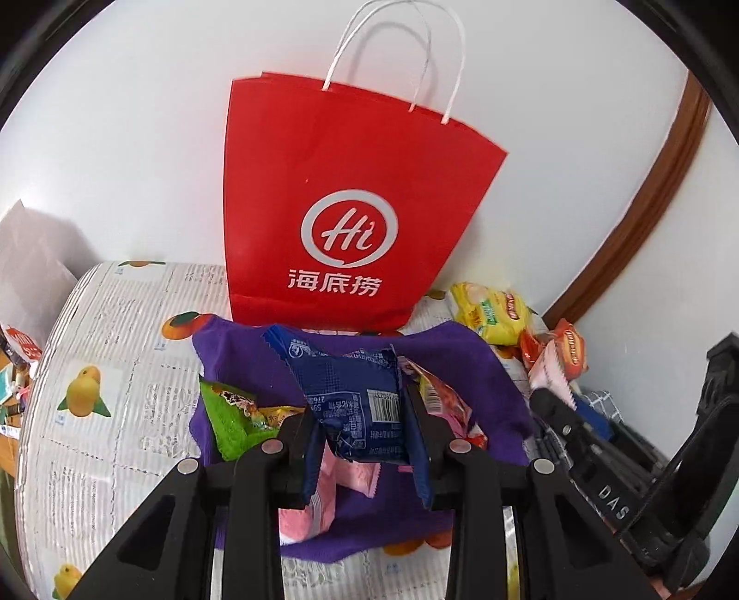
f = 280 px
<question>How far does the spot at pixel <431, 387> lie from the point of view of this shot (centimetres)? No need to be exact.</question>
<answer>27 centimetres</answer>
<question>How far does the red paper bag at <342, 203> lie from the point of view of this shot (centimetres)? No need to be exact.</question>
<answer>22 centimetres</answer>
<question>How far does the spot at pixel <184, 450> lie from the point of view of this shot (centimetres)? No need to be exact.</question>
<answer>21 centimetres</answer>
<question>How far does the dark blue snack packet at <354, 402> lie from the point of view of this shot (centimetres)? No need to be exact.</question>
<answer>9 centimetres</answer>
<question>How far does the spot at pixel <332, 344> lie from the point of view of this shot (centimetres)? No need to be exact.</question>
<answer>31 centimetres</answer>
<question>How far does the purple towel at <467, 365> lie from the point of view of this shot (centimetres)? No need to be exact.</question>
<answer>35 centimetres</answer>
